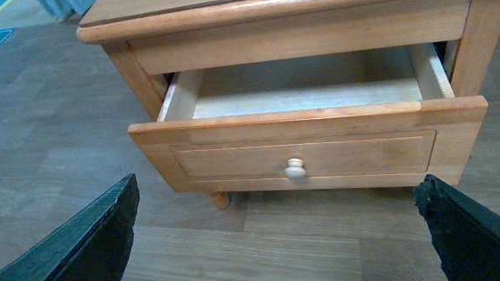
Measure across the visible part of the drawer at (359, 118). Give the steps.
Physical size ≈ 35.7 cm
Endpoints: (129, 131), (485, 111)
Size in the image = √((485 − 129)² + (131 − 111)²) = 357 px
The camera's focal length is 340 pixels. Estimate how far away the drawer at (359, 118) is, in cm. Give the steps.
Distance = focal length × physical size ÷ size in the image = 340 × 35.7 ÷ 357 = 34.0 cm
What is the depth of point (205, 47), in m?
0.408
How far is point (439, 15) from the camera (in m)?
0.343
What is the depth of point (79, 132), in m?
1.032
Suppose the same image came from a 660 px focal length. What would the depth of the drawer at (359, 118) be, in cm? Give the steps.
Distance = focal length × physical size ÷ size in the image = 660 × 35.7 ÷ 357 = 66.0 cm
